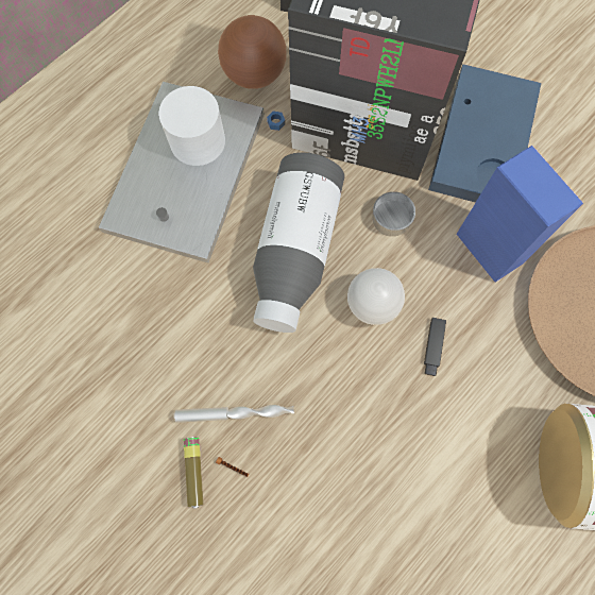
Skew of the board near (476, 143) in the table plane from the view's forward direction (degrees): 18
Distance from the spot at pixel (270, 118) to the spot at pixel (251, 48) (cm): 5
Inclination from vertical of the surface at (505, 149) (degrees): 90
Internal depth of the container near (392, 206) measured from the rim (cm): 1
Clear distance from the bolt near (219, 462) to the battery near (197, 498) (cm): 1
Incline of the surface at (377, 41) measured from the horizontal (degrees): 90
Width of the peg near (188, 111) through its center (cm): 4
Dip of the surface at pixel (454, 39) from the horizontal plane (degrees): 0
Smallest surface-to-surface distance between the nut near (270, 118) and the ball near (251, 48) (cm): 2
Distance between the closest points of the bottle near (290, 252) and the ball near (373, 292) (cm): 2
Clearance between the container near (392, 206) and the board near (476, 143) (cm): 2
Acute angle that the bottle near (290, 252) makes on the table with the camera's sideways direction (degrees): 77
